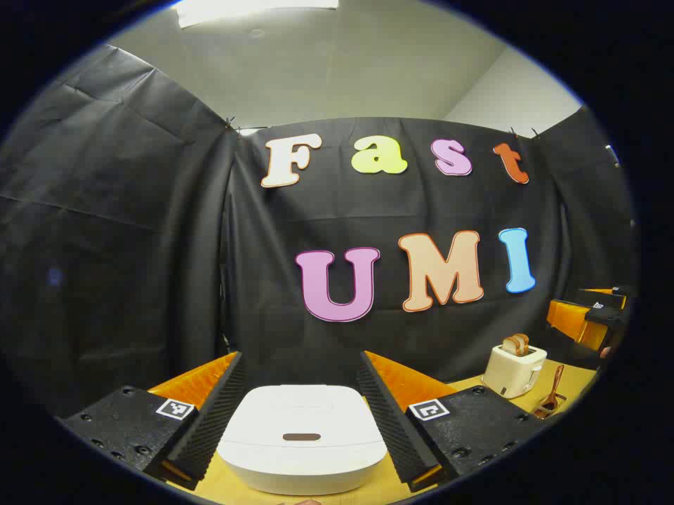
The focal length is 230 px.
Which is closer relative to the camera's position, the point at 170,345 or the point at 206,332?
the point at 170,345

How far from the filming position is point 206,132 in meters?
0.704

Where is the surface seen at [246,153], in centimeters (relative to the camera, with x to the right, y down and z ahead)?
(-44.0, -57.8, 97.5)

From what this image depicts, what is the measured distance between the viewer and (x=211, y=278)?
694 mm

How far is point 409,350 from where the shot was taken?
0.697 meters

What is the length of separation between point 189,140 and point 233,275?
614 mm

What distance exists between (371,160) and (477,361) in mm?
1003

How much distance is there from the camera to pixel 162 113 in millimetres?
416

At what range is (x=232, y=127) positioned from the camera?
3.218 feet

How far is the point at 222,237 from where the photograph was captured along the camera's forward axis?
0.777 metres

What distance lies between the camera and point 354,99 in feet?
3.593

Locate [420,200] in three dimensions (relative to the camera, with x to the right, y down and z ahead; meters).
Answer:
(0.321, -0.222, 0.793)

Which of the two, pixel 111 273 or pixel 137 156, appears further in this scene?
pixel 137 156

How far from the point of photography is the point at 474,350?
0.657m

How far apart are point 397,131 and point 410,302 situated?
84.3 centimetres

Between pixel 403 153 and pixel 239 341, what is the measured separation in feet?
3.607

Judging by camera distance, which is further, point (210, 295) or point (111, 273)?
point (210, 295)
